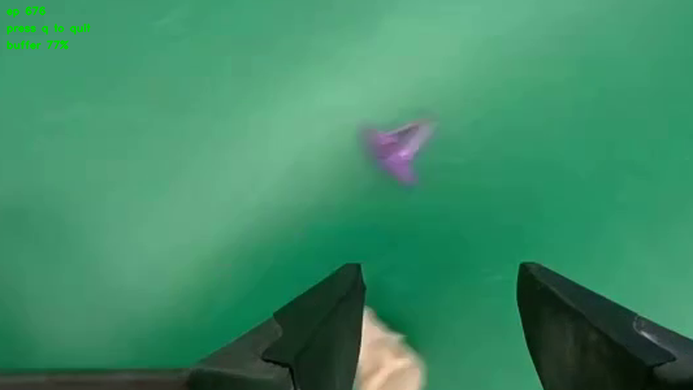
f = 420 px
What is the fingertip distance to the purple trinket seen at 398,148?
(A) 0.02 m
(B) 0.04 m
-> B
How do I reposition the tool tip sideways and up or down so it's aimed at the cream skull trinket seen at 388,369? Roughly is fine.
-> left 0.01 m, then down 0.02 m
